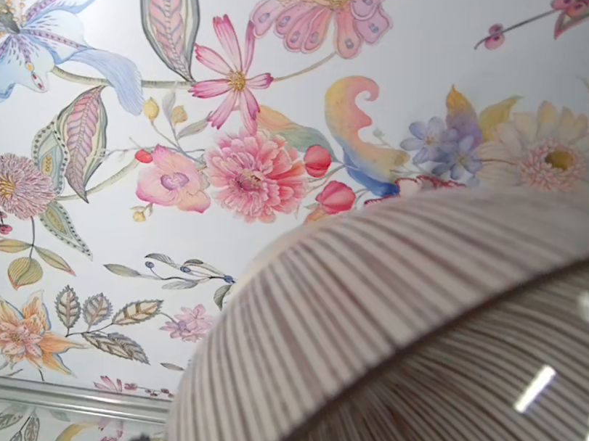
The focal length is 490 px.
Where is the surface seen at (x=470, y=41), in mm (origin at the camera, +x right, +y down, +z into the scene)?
(134, -137, 440)

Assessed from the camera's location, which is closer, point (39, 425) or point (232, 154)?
point (232, 154)

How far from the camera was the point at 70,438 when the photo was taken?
31.92 inches

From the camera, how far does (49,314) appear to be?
0.69 meters

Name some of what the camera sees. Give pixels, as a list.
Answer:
- bowl (463,376)

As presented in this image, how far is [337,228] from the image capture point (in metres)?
0.09

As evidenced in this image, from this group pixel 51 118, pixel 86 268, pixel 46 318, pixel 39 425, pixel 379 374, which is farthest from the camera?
pixel 39 425

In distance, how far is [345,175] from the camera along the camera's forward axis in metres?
0.53

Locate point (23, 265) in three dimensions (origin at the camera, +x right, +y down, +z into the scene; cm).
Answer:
(-37.8, 6.2, 61.8)

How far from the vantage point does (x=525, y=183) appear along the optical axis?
1.770ft

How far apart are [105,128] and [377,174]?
0.28m

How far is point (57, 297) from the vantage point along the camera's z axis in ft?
2.18

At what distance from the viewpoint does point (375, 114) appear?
483mm

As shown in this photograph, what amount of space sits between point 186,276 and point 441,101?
35.6cm

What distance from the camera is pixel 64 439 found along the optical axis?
806 millimetres

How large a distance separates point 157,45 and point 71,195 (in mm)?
220

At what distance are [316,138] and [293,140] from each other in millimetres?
21

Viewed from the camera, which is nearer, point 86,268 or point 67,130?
point 67,130
